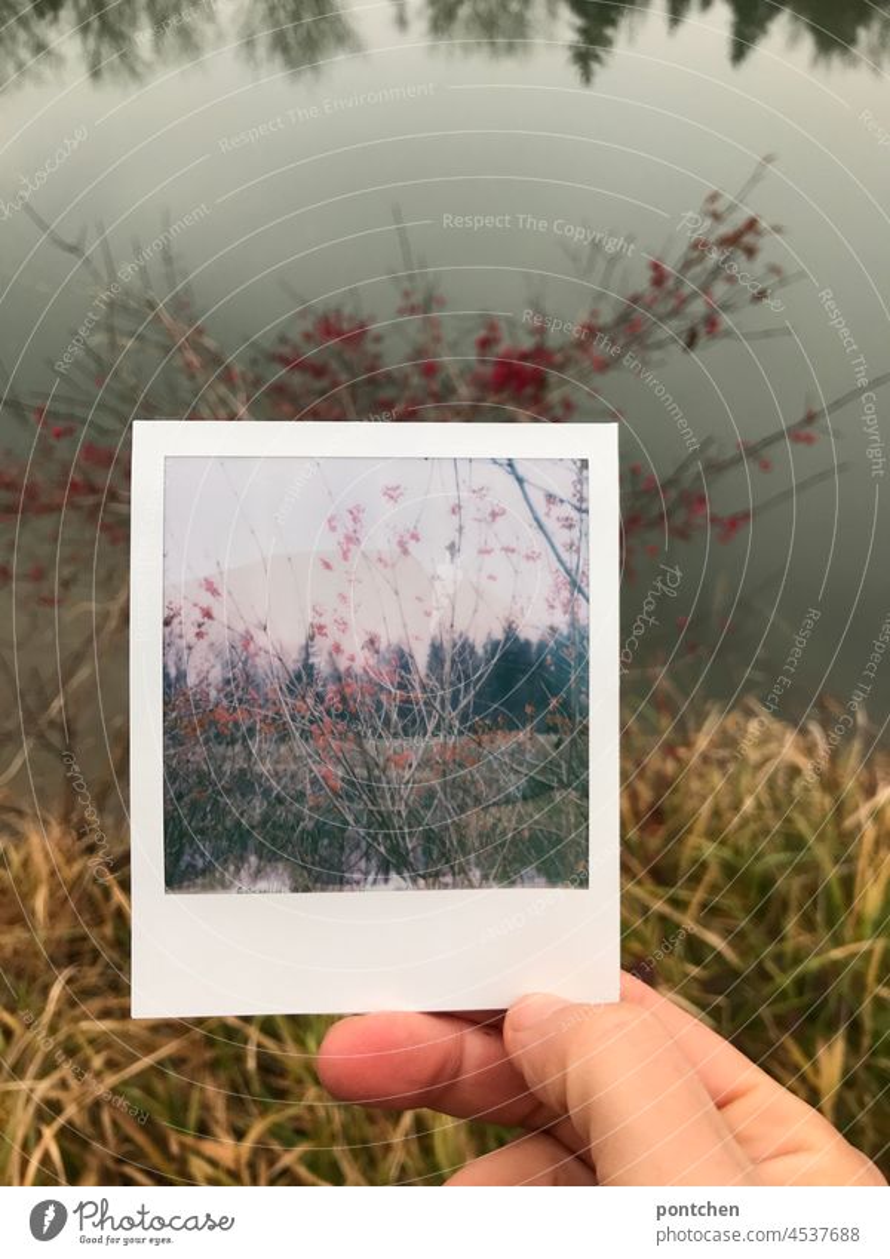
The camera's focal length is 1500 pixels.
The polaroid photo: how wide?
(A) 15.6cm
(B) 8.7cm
(B) 8.7cm

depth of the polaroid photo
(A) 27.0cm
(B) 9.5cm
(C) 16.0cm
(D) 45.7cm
(A) 27.0cm

